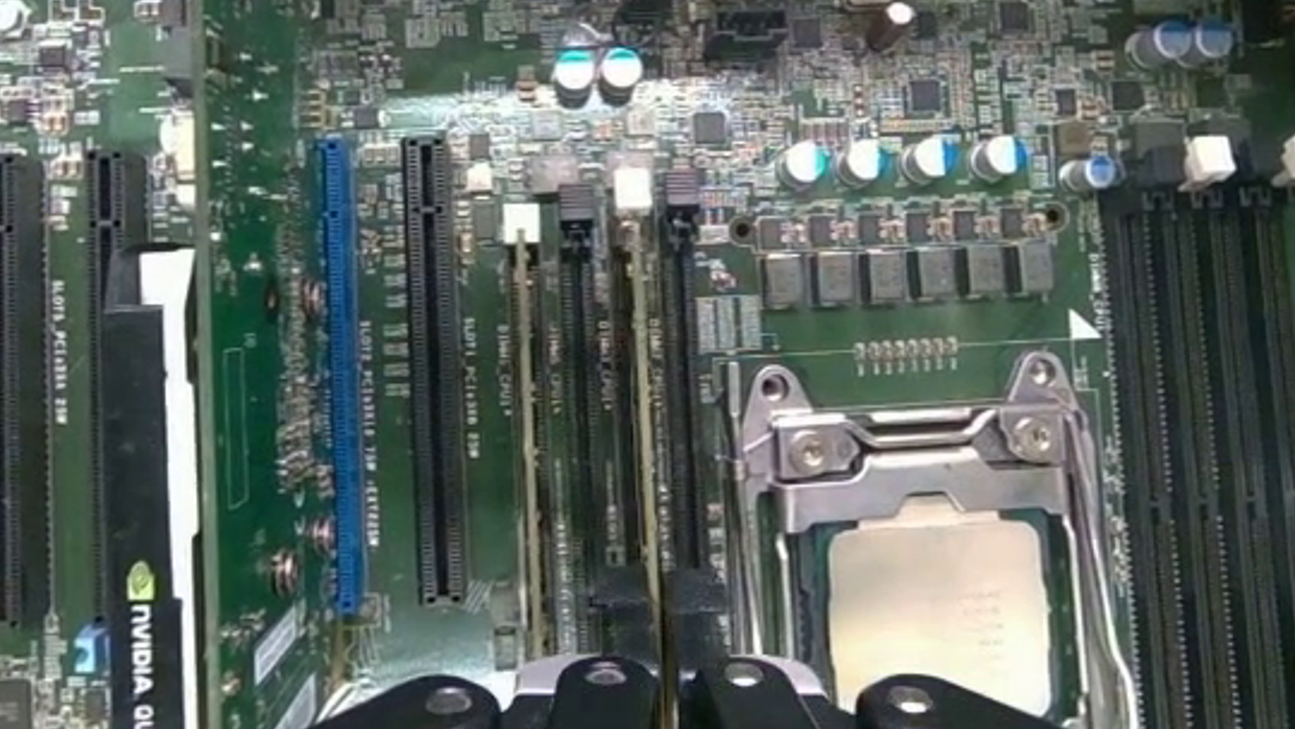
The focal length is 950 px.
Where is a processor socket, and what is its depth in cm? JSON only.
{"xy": [926, 579], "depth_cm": 18.5}
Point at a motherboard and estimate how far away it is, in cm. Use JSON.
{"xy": [910, 20], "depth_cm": 18.9}
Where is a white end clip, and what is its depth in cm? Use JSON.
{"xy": [631, 188], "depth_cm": 17.6}
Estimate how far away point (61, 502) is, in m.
0.18
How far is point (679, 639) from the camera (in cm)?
13.6
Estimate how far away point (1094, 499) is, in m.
0.20
